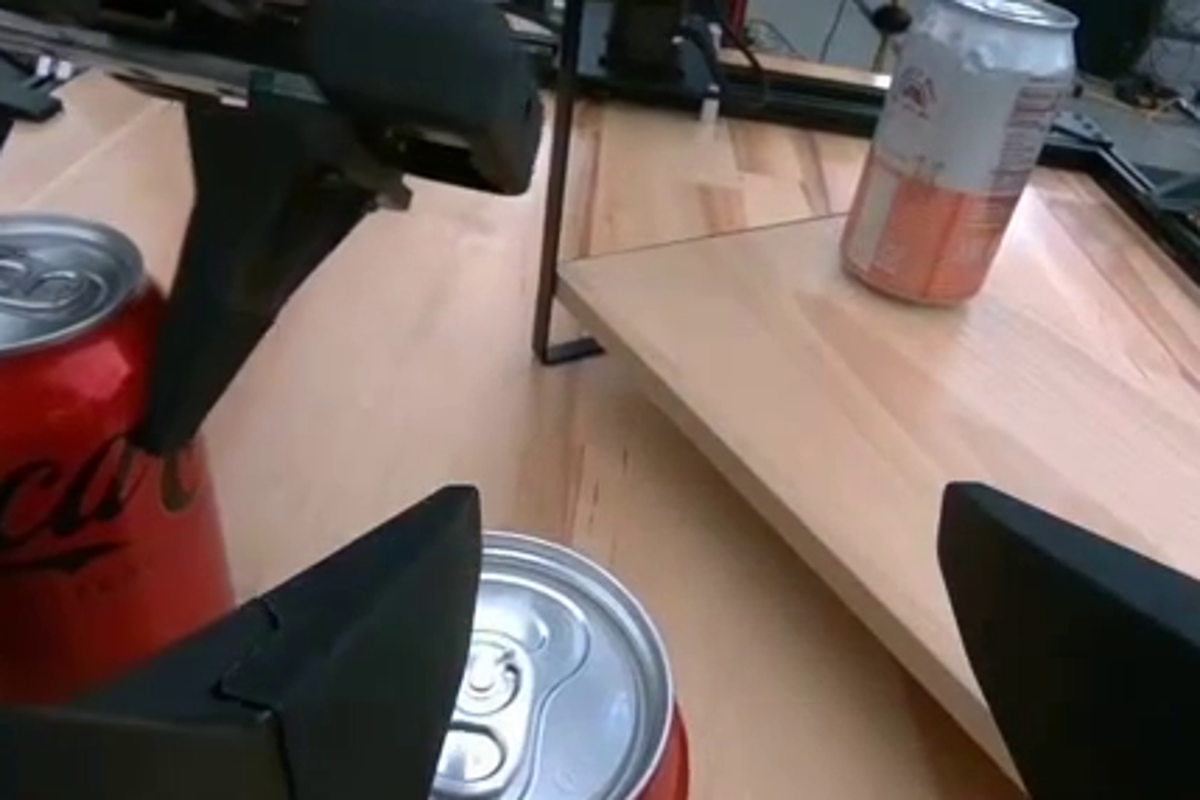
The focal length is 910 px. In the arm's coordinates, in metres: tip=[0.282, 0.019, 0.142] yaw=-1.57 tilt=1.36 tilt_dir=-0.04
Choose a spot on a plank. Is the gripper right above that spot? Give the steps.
Plank: pixel (1011, 437)
Where the gripper would land: (675, 704)
Gap right in the picture ≈ 0.142 m
Gap up in the picture ≈ 0.179 m
Picture right, in the arm's axes = (cos(yaw), sin(yaw)) = (cos(-1.57), sin(-1.57)) = (0.001, -1.000)
Picture up, in the arm's axes = (-sin(yaw), cos(yaw)) = (1.000, 0.001)
Move = gap right × picture right + gap up × picture up = 0.142 × (0.001, -1.000) + 0.179 × (1.000, 0.001) = (0.179, -0.142) m
Goal = tip + move = (0.282, 0.019) + (0.179, -0.142) = (0.461, -0.123) m
Distance to move = √(0.179² + (-0.142)²) = 0.228 m
Lined up (within 0.02 m)? 0.228 ≥ 0.02, so no
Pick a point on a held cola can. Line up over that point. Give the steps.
Held cola can: pixel (29, 437)
Where the gripper would land: (675, 704)
Gap right in the picture ≈ -0.126 m
Gap up in the picture ≈ 0.062 m
Picture right, in the arm's axes = (cos(yaw), sin(yaw)) = (cos(-1.57), sin(-1.57)) = (0.001, -1.000)
Picture up, in the arm's axes = (-sin(yaw), cos(yaw)) = (1.000, 0.001)
Move = gap right × picture right + gap up × picture up = -0.126 × (0.001, -1.000) + 0.062 × (1.000, 0.001) = (0.062, 0.126) m
Goal = tip + move = (0.282, 0.019) + (0.062, 0.126) = (0.344, 0.145) m
Distance to move = √(0.062² + 0.126²) = 0.140 m
Already lined up (within 0.02 m)? 0.140 ≥ 0.02, so no
